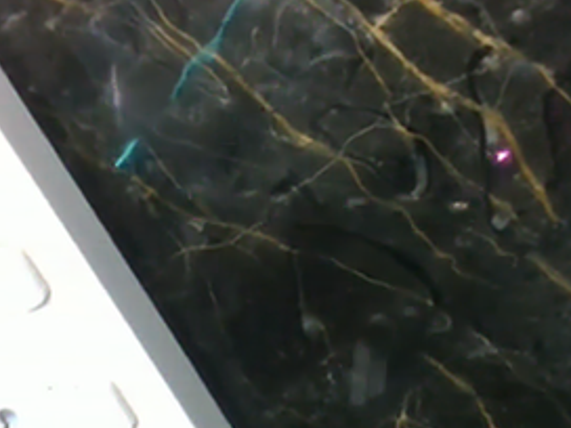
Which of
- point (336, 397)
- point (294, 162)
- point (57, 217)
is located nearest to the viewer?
point (57, 217)

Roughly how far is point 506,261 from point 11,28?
0.475 ft

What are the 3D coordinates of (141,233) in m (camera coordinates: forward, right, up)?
(0.264, -0.040, -0.006)

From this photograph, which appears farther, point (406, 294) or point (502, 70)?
point (406, 294)

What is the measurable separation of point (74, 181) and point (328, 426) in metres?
0.102

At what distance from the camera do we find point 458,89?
0.803ft

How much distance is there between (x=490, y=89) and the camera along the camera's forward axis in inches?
9.60

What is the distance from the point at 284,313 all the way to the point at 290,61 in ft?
0.232

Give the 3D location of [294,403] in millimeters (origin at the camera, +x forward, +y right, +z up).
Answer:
(276, 3, -56)

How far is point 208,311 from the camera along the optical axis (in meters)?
0.269

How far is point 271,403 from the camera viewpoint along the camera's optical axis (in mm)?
277

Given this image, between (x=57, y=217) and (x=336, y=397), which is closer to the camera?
(x=57, y=217)

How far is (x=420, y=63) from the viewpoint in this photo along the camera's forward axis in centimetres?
24.3

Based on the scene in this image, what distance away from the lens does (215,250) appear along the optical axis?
0.264m

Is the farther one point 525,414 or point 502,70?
point 525,414

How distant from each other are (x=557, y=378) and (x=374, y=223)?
6.9 cm

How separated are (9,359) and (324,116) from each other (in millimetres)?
104

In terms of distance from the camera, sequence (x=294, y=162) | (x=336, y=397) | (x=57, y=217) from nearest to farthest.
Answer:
(x=57, y=217) < (x=294, y=162) < (x=336, y=397)

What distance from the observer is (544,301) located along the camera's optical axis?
260mm

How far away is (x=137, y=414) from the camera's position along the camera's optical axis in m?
0.251

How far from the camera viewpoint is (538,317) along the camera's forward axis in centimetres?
26.2

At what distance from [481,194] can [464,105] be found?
24 millimetres

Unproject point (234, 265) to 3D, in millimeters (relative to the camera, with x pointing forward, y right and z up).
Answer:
(264, -14, -14)
